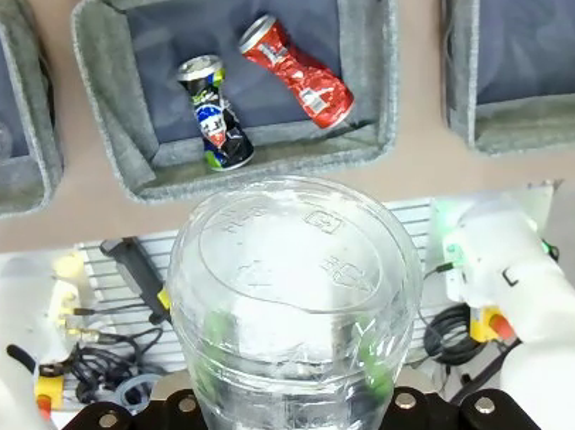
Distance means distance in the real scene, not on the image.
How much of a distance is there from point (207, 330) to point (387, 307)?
36 mm

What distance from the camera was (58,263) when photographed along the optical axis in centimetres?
79.6

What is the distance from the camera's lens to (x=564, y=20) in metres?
0.520

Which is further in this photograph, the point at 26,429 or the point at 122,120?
the point at 26,429

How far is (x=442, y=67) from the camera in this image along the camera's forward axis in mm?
550

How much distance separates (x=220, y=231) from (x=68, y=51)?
1.532ft

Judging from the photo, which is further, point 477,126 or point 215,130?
point 477,126

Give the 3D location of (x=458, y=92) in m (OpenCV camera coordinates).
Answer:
(0.184, -0.130, 0.519)

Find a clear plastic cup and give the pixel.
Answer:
(295, 314)

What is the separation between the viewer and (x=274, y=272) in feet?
0.336

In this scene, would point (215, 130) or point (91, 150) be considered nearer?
point (215, 130)

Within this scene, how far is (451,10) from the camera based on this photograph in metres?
0.489

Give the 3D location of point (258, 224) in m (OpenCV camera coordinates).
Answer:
(-0.006, 0.002, 0.111)

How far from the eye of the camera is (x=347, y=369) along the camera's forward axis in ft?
0.307

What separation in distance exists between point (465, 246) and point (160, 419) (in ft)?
2.570

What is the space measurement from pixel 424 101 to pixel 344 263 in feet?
1.669

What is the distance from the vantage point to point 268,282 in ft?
0.332

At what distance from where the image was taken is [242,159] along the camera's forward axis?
0.525 metres
